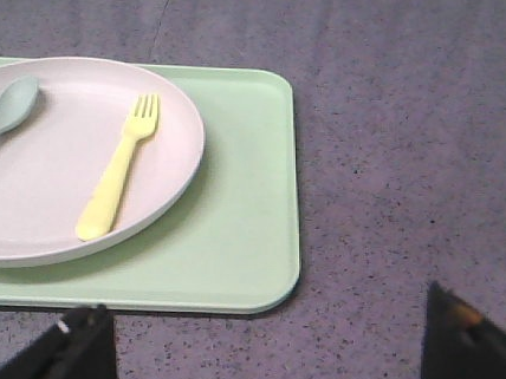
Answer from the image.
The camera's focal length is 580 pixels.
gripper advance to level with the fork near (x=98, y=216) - 26.2 centimeters.
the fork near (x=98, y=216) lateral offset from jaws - 11.0 centimeters to the left.
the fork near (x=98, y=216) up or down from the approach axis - Down.
